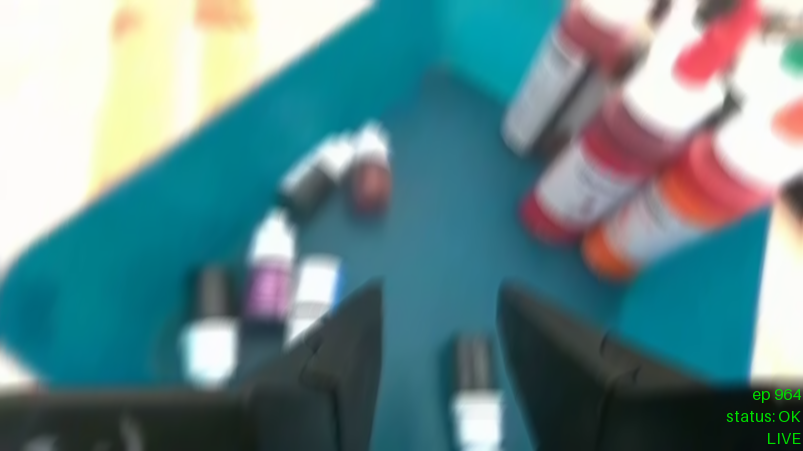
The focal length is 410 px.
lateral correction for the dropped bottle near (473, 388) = right
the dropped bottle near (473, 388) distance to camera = 6 inches
